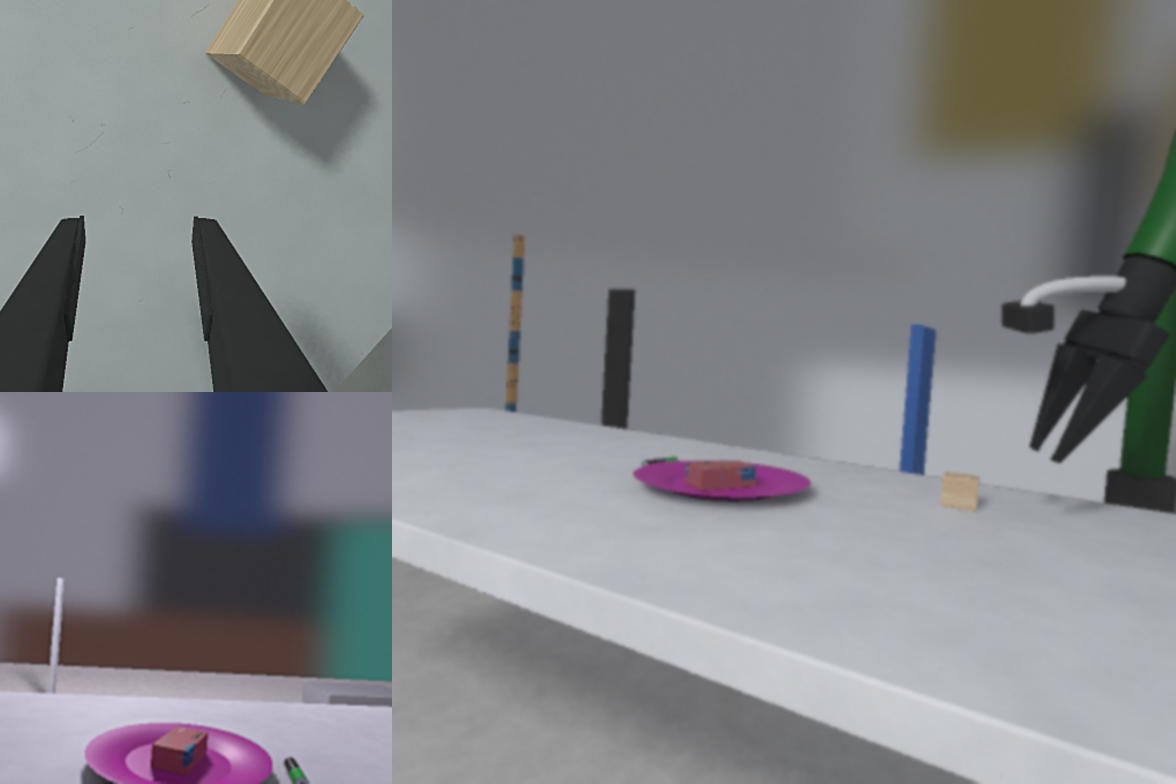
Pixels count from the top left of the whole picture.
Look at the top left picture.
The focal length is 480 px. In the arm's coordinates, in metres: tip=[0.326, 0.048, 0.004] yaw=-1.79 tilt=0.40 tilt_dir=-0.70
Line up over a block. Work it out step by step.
Block: pixel (285, 31)
Going straight down, the gripper lands at: (106, 167)
Offset right in the picture: about 0.058 m
Offset up in the picture: about 0.054 m
Picture right, in the arm's axes = (cos(yaw), sin(yaw)) = (cos(-1.79), sin(-1.79)) = (-0.217, -0.976)
Picture up, in the arm's axes = (-sin(yaw), cos(yaw)) = (0.976, -0.217)
Move = offset right * picture right + offset up * picture up = 0.058 * (-0.217, -0.976) + 0.054 * (0.976, -0.217) = (0.040, -0.068) m
Target = tip + move = (0.326, 0.048) + (0.040, -0.068) = (0.366, -0.020) m
Distance to move = sqrt(0.040^2 + (-0.068)^2) = 0.079 m
Lined up before moving (within 0.02 m)? 0.079 >= 0.02, so no
